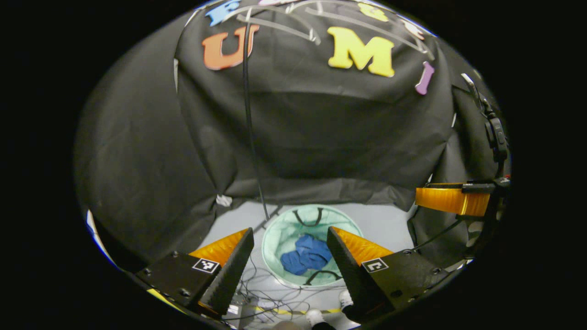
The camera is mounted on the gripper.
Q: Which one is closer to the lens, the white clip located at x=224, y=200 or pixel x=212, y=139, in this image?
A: pixel x=212, y=139
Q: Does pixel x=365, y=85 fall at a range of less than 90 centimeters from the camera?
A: yep
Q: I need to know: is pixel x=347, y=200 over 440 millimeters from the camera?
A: yep
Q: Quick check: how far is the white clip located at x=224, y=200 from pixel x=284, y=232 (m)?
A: 0.629
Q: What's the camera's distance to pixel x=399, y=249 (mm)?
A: 638
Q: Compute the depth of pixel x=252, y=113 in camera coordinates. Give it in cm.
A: 63.6
